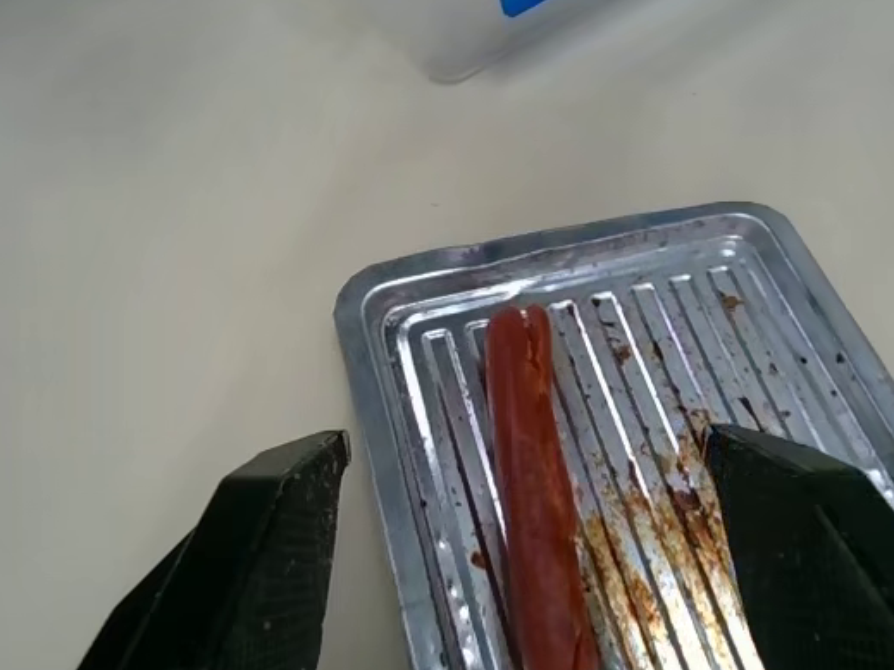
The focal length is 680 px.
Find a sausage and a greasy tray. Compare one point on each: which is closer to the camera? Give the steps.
Sausage: pixel (548, 615), depth ≈ 14.6 cm
Greasy tray: pixel (698, 316), depth ≈ 19.2 cm
Compare the depths: 14.6 < 19.2
Closer: sausage
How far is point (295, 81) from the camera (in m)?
0.234
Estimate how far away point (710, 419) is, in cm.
17.9
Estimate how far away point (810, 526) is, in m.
0.070
